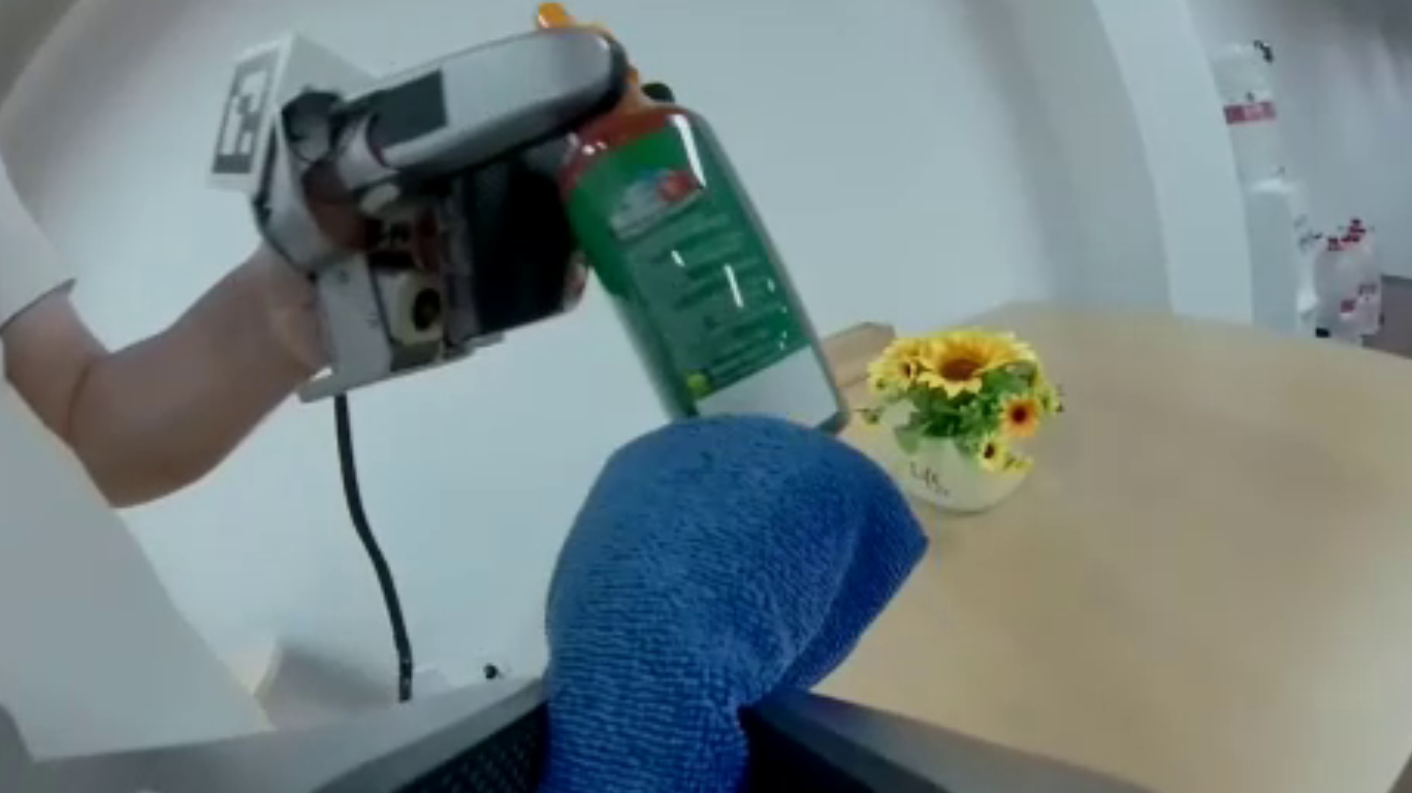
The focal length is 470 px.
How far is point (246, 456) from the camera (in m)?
0.873
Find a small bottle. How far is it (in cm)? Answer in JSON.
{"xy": [661, 215], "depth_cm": 11.7}
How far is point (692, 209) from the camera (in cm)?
11.6
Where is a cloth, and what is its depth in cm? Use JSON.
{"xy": [732, 559], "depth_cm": 9.5}
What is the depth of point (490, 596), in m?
1.015
